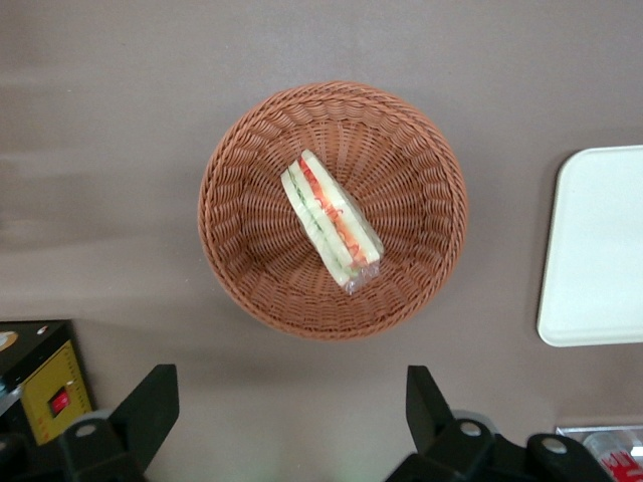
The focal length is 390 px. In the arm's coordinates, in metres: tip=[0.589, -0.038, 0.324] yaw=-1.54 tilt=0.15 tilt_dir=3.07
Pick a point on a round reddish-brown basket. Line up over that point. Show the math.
Round reddish-brown basket: pixel (236, 251)
Going straight down, the gripper lands at: (314, 223)
Offset right in the image ≈ -0.096 m
Offset up in the image ≈ -0.050 m
Image right, in the arm's axes = (cos(yaw), sin(yaw)) = (cos(-1.54), sin(-1.54)) = (0.031, -1.000)
Image up, in the arm's axes = (-sin(yaw), cos(yaw)) = (1.000, 0.031)
Move = offset right × image right + offset up × image up = -0.096 × (0.031, -1.000) + (-0.050) × (1.000, 0.031) = (-0.053, 0.094) m
Goal = tip + move = (0.589, -0.038) + (-0.053, 0.094) = (0.536, 0.056) m
Length of the move = √((-0.053)² + 0.094²) = 0.108 m
Lined up to begin with (within 0.02 m)? 0.108 ≥ 0.02, so no
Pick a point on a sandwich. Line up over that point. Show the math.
Sandwich: pixel (331, 222)
Going straight down, the gripper lands at: (314, 223)
Offset right in the image ≈ 0.016 m
Offset up in the image ≈ 0.003 m
Image right, in the arm's axes = (cos(yaw), sin(yaw)) = (cos(-1.54), sin(-1.54)) = (0.031, -1.000)
Image up, in the arm's axes = (-sin(yaw), cos(yaw)) = (1.000, 0.031)
Move = offset right × image right + offset up × image up = 0.016 × (0.031, -1.000) + 0.003 × (1.000, 0.031) = (0.003, -0.016) m
Goal = tip + move = (0.589, -0.038) + (0.003, -0.016) = (0.592, -0.054) m
Length of the move = √(0.003² + (-0.016)²) = 0.016 m
Lined up to begin with (within 0.02 m)? 0.016 < 0.02, so yes
